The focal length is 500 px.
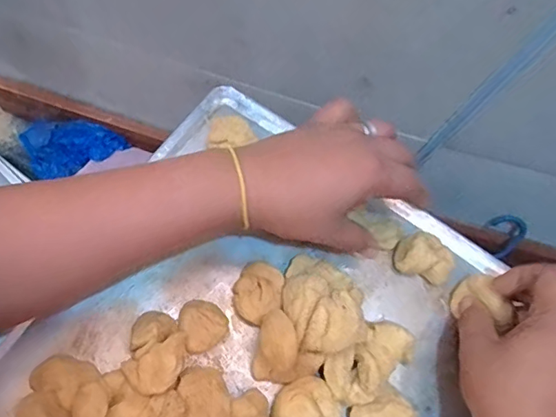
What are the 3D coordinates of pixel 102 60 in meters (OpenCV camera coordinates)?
(-0.252, -0.211, 0.689)

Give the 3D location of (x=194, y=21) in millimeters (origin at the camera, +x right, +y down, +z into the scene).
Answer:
(-103, -220, 601)

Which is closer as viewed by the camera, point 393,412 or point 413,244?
point 393,412

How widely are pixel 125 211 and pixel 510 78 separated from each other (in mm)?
431

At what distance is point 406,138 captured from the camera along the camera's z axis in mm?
649

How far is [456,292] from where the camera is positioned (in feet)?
1.34

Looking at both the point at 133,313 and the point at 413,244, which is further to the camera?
the point at 413,244

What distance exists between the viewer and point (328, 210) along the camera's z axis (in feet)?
1.08

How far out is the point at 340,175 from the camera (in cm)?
31.8

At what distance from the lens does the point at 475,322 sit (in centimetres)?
37.0

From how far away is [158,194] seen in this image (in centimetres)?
29.9

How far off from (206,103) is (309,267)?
171 millimetres

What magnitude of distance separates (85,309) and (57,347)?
35mm

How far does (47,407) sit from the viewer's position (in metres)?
0.30

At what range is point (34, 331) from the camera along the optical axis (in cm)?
33.7

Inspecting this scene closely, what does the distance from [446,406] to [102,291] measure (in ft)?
0.87

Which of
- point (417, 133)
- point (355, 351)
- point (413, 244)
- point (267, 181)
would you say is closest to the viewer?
point (267, 181)

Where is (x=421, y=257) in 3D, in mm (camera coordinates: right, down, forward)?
(100, 38, 395)

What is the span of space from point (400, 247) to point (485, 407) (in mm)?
127

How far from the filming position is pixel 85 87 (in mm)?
735

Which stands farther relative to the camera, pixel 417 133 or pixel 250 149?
pixel 417 133

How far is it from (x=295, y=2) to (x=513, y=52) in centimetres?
20.6

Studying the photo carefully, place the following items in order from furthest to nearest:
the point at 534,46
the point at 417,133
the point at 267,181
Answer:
the point at 417,133 → the point at 534,46 → the point at 267,181
